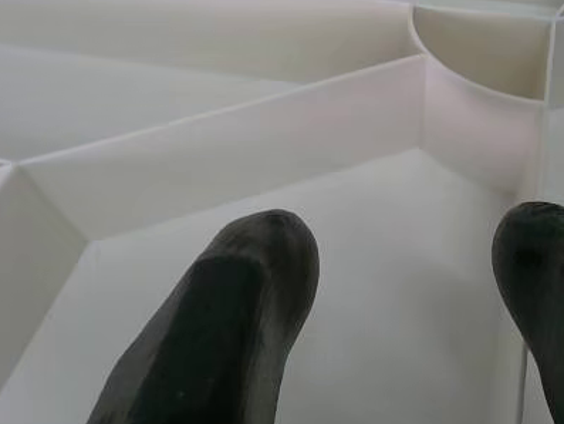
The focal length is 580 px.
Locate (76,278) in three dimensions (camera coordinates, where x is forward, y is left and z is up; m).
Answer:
(0.174, 0.057, -0.019)

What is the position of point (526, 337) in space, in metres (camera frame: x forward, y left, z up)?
(0.092, -0.040, -0.021)

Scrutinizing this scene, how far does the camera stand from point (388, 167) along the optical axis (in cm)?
17.4

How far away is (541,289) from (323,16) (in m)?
0.121

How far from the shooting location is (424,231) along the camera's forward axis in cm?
15.6

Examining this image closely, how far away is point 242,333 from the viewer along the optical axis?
0.066m

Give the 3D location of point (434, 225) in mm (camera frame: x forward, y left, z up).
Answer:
(157, -42, -4)

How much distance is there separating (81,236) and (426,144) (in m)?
0.105

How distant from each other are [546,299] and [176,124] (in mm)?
106

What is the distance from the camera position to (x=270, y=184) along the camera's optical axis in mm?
175

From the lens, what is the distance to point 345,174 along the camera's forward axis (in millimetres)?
175

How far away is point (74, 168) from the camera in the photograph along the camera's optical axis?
15.9 centimetres

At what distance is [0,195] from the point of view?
0.154 m

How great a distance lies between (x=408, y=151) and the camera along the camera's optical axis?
0.573ft

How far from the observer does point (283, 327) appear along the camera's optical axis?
0.085 meters
